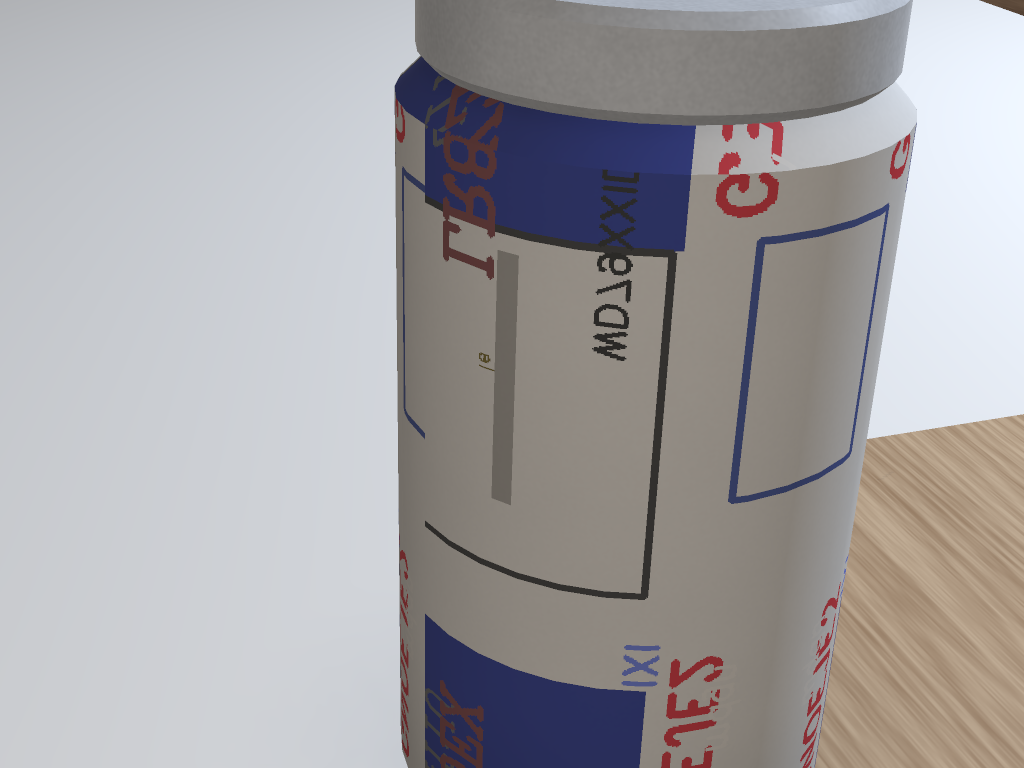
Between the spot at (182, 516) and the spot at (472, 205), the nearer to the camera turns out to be the spot at (472, 205).
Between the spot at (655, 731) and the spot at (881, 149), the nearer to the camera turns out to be the spot at (881, 149).
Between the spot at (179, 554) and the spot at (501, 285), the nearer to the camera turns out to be the spot at (501, 285).
